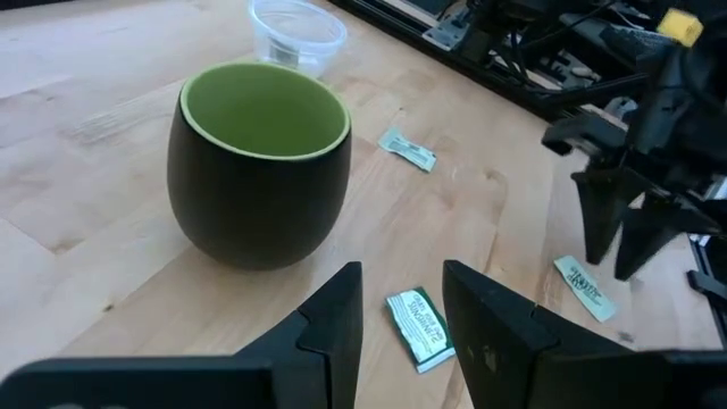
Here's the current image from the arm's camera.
If a grayscale depth render shows close things white and distant things black, which would be blacker, the darker-edged packet at pixel 419,331 or the mug? -> The darker-edged packet.
If the darker-edged packet at pixel 419,331 were pushed sideways until it fit snugly against the mug, which way would it travel in the photo, right or left? -> Left.
Is the list [the darker-edged packet at pixel 419,331, the mug] already sorted by image x from largest to smallest, with x growing rightward? -> Yes.
If a waterline drawn on the image rose steadily from its bottom edge, which of the darker-edged packet at pixel 419,331 or the mug would it reach last? -> The mug.
Suppose a depth-based mist overlay is applied to the picture. Which of the mug or the darker-edged packet at pixel 419,331 would be hidden less by the mist? -> The mug.
